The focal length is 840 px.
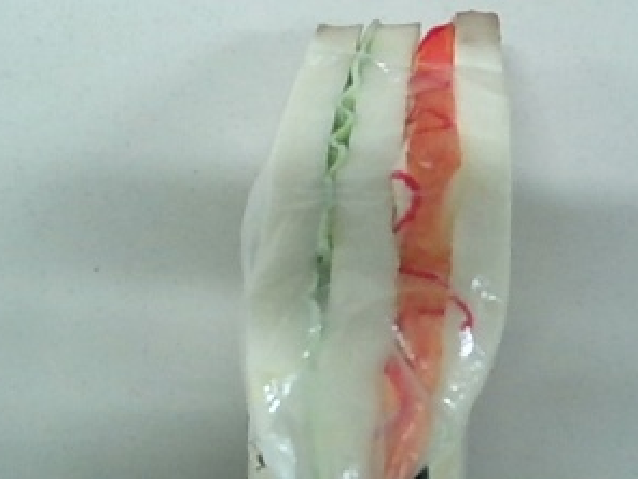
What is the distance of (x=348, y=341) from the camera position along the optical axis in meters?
0.134

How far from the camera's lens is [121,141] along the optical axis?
0.238m

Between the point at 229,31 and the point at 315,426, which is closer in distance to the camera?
the point at 315,426

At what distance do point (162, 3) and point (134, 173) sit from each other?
0.047m

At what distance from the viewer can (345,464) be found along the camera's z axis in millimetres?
127

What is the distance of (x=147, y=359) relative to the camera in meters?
0.252

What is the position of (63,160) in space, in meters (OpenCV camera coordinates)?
(-0.069, -0.022, 0.239)

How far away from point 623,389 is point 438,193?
0.482 feet

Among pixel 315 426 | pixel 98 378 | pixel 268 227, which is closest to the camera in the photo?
pixel 315 426

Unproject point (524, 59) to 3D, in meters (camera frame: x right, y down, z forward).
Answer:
(0.060, -0.052, 0.235)

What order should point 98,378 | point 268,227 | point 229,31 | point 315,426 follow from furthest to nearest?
point 98,378
point 229,31
point 268,227
point 315,426

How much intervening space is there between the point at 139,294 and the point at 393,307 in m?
0.128

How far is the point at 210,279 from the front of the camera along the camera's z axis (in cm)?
24.8

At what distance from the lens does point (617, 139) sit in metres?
0.241

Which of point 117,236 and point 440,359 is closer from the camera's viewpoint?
point 440,359

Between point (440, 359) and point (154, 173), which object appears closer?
point (440, 359)

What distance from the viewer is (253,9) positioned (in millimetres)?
231

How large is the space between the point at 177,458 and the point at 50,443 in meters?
0.037

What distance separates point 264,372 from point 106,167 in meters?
0.123

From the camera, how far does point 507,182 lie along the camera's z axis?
0.489ft

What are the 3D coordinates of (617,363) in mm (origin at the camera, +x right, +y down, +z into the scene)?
(95, 40, 258)

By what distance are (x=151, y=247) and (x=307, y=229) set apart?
10.8 centimetres

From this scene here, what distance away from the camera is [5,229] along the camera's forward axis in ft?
0.797
